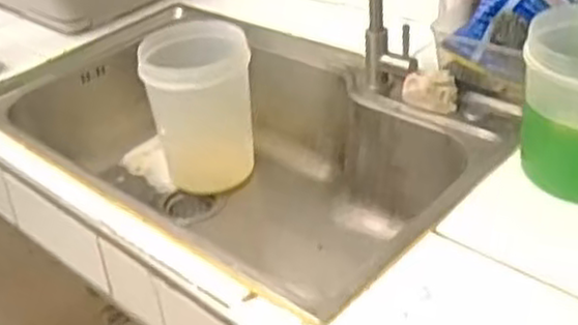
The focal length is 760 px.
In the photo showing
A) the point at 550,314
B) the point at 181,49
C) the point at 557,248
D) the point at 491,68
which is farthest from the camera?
the point at 181,49

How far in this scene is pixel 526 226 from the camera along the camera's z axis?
76.4 centimetres

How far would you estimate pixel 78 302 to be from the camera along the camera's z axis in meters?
1.66

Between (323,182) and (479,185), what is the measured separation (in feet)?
1.17

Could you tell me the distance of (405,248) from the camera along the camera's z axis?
75.3 centimetres

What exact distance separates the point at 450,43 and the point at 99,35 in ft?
1.85

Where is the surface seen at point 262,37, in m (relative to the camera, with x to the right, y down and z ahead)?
(-0.039, -0.183, 1.111)

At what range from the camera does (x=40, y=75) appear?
1.09 m

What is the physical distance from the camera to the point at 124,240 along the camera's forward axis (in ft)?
2.54

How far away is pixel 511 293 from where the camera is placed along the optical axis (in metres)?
0.70

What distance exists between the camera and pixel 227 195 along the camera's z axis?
1.16 m

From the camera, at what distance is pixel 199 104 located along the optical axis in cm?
109.3

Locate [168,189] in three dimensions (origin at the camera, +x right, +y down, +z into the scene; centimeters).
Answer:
(-18.6, 4.3, 116.6)

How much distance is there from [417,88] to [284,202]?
0.28 meters

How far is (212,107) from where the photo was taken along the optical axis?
1.10 meters

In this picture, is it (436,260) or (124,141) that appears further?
(124,141)

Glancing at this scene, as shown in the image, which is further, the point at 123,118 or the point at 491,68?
the point at 123,118

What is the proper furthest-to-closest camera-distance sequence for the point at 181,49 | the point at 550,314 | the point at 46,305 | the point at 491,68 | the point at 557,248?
the point at 46,305 → the point at 181,49 → the point at 491,68 → the point at 557,248 → the point at 550,314

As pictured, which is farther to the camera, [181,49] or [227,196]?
[227,196]

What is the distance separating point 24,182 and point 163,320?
27.7 centimetres

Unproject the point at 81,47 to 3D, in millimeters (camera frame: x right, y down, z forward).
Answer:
(-318, -176, 1132)

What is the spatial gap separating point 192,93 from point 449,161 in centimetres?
37.4

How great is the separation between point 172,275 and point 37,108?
48.1 cm
